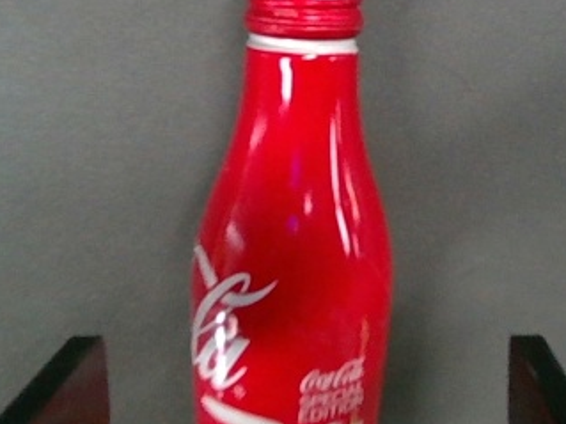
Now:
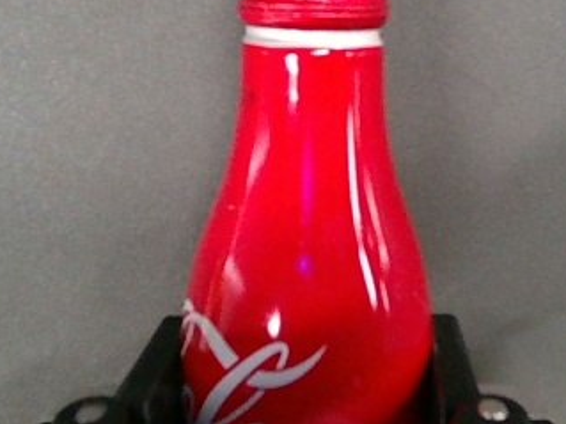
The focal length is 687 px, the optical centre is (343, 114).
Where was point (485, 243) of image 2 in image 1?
[456, 203]
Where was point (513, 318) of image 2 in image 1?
[478, 264]
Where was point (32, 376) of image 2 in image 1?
[81, 318]
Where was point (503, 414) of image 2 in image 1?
on the gripper
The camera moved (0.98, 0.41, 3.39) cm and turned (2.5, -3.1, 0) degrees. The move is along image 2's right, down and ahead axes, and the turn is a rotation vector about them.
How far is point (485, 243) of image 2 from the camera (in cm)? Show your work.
Match in image 1: (456, 203)
Lens distortion: small
With the camera's turn undone = (456, 203) rotated by (-2.5, 3.1, 0) degrees = (495, 235)
Shift in x = 495 − 485 = 10 px
Pixels from centre = 495 − 343 = 152 px
Depth = (focal length × move right − pixels from centre × move ahead) / shift = (687 × 0.98 − 152 × 3.39) / 10 = (673.26 − 515.28) / 10 = 157.98 / 10 = 15.8 cm
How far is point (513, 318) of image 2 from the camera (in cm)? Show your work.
Match in image 1: (478, 264)
Lens distortion: small
With the camera's turn undone = (478, 264) rotated by (-2.5, 3.1, 0) degrees = (519, 298)
Shift in y = 298 − 318 = -20 px
Pixels from centre = 298 − 114 = 184 px
Depth = (focal length × move down − pixels from centre × move ahead) / shift = (687 × 0.41 − 184 × 3.39) / (-20) = (281.67 − 623.76) / (-20) = -342.09 / (-20) = 17.1 cm
